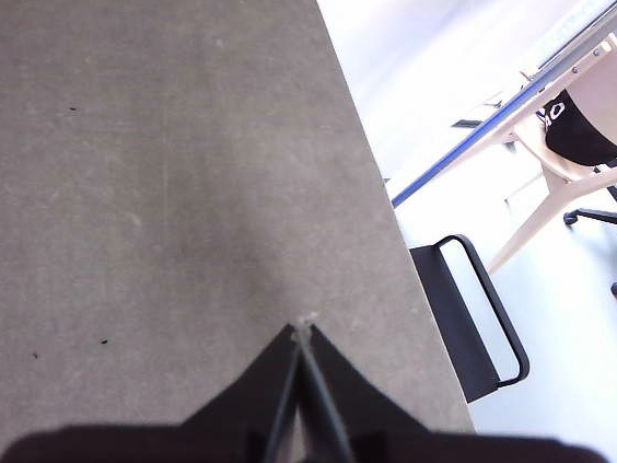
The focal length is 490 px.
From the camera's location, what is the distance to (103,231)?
468 millimetres

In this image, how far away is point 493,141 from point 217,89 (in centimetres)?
121.3

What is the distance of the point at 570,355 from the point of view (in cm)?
188.2

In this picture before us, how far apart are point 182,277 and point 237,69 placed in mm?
307

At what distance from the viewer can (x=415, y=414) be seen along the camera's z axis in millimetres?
538

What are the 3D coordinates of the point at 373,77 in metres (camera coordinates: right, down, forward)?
(0.148, -0.351, 1.129)

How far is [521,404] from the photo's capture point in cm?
164.6

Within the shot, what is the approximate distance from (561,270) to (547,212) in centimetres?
59.5

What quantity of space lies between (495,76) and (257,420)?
137.5 centimetres

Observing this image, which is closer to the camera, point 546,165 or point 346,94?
point 346,94

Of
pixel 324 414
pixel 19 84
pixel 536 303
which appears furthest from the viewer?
pixel 536 303

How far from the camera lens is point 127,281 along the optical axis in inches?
18.02

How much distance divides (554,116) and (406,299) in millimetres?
1198

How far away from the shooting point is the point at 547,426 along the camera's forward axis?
1660mm

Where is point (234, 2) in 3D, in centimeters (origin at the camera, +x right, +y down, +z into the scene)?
(-10.5, -32.5, 70.7)

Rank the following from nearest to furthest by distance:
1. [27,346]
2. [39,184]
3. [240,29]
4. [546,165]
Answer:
[27,346] → [39,184] → [240,29] → [546,165]

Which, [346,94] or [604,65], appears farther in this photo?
[604,65]

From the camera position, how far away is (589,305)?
2.083 metres

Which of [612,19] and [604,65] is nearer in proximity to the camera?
[612,19]

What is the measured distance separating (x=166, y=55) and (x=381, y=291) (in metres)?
0.387

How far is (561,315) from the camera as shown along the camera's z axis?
196.5 centimetres

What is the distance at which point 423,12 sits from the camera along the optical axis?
96.9cm

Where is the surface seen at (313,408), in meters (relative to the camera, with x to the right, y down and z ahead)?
(0.001, 0.037, 0.101)
